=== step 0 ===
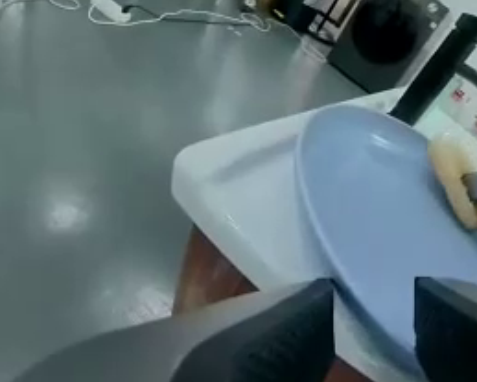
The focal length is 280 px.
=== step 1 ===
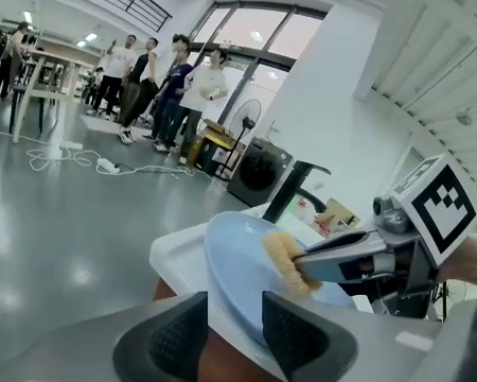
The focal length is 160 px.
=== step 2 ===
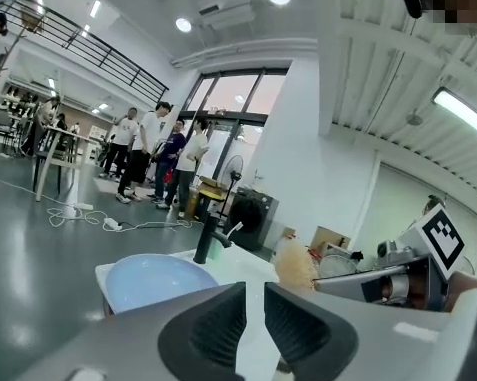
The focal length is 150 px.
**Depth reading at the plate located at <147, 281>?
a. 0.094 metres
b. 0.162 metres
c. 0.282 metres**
c

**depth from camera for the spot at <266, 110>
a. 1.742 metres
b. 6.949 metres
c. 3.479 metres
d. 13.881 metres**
c

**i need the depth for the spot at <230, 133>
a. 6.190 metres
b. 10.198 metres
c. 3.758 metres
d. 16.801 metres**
c

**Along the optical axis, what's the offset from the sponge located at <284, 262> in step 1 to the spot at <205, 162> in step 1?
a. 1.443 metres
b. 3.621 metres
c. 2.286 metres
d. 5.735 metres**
c

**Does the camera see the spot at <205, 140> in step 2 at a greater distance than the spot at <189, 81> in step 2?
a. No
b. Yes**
a

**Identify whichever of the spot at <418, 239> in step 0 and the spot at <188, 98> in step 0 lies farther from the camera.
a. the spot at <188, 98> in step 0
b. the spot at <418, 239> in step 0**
a

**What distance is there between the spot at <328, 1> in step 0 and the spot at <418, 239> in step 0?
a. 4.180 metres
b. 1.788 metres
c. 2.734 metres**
c

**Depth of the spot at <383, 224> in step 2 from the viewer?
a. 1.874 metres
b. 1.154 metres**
a

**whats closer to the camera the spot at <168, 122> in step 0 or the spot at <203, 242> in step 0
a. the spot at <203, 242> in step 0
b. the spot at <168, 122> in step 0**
a

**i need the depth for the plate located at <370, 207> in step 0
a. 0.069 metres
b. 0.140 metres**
b

